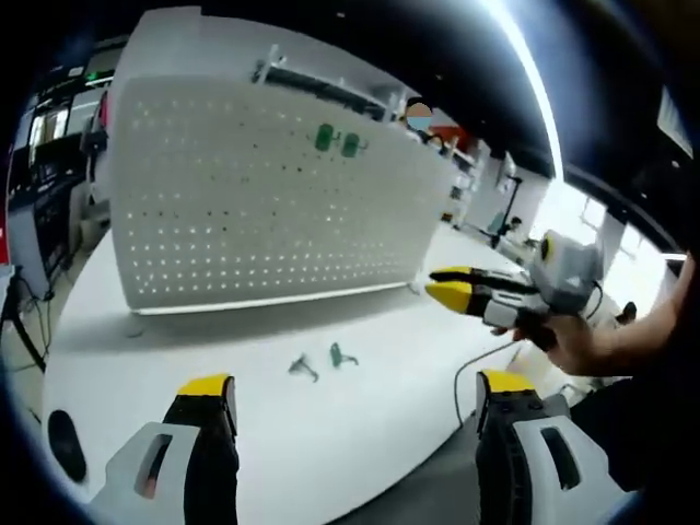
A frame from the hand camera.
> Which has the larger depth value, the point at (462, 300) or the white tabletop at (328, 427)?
The white tabletop at (328, 427)
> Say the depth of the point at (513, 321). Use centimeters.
Approx. 18 cm
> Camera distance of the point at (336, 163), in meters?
Approx. 0.36 m
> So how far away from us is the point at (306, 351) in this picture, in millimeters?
Approx. 357 mm
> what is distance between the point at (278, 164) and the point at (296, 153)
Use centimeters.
Approx. 3 cm
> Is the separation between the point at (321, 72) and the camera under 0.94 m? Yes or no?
No
